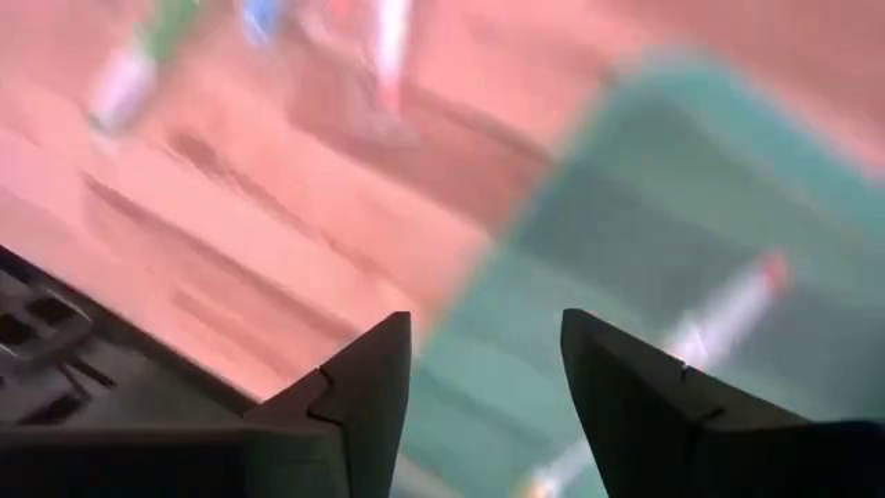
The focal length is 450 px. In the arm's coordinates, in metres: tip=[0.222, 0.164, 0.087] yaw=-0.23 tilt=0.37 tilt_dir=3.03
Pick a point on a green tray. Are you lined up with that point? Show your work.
Green tray: pixel (696, 181)
Going straight down, the gripper lands at: (556, 210)
Error right in the image ≈ 0.051 m
Error up in the image ≈ 0.017 m
Image right, in the arm's axes = (cos(yaw), sin(yaw)) = (cos(-0.23), sin(-0.23)) = (0.974, -0.228)
Image up, in the arm's axes = (-sin(yaw), cos(yaw)) = (0.228, 0.974)
Move = error right × image right + error up × image up = 0.051 × (0.974, -0.228) + 0.017 × (0.228, 0.974) = (0.054, 0.005) m
Goal = tip + move = (0.222, 0.164) + (0.054, 0.005) = (0.276, 0.169) m
Length of the move = √(0.054² + 0.005²) = 0.054 m
Lined up (within 0.02 m)? 0.054 ≥ 0.02, so no
